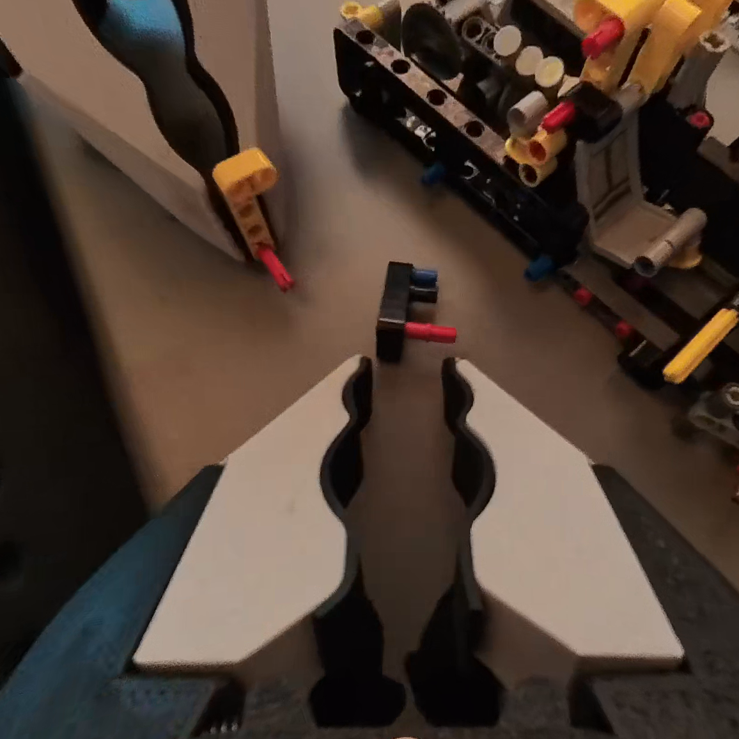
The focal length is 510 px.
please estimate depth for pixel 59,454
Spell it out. Fourteen centimetres
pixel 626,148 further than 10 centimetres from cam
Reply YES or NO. YES
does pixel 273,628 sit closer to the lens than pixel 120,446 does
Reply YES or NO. YES
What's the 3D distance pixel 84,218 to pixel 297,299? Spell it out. Eight centimetres
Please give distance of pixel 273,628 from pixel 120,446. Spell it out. Ten centimetres
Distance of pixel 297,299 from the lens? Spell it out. Seventeen centimetres
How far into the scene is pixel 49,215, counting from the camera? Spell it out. Eighteen centimetres
